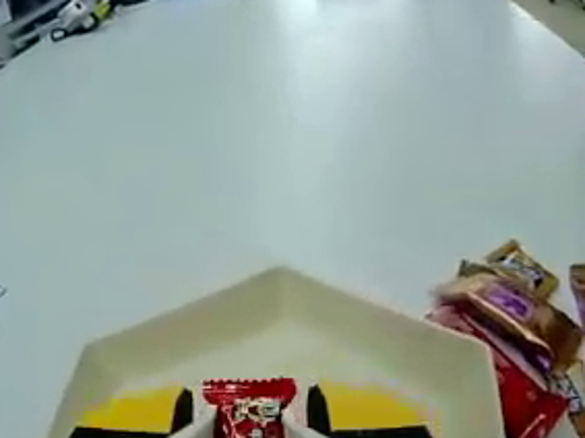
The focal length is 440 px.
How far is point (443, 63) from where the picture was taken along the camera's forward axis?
0.457 meters

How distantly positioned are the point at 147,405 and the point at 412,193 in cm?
24.6

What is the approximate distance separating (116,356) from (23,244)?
0.618 ft

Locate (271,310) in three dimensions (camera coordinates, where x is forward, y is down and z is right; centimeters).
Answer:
(22.1, 4.7, -1.0)

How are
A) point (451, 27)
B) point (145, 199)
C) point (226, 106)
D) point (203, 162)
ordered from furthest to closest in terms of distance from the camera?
point (451, 27), point (226, 106), point (203, 162), point (145, 199)

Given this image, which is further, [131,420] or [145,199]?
[145,199]

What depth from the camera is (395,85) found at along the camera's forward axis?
0.427 meters

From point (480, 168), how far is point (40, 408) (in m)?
0.338

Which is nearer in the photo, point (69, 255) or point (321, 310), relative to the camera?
point (321, 310)

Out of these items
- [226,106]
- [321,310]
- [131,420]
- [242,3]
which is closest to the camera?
[131,420]

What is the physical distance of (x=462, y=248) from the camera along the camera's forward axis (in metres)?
0.254

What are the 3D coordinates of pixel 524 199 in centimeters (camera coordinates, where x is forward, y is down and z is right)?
(27.7, -1.2, 16.4)

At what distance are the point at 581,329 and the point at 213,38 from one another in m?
0.648

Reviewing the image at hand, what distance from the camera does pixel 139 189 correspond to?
35.6 centimetres

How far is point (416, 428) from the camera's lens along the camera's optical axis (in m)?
0.084

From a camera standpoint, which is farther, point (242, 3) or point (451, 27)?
point (242, 3)

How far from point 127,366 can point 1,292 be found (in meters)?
0.160

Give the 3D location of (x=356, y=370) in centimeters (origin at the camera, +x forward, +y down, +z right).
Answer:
(20.1, 7.3, 3.2)

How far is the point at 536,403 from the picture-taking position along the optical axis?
0.162 metres

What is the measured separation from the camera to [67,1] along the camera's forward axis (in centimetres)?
265.4

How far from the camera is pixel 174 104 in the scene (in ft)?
1.560

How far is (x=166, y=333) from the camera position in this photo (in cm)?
21.1

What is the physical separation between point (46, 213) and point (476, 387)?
36.2cm
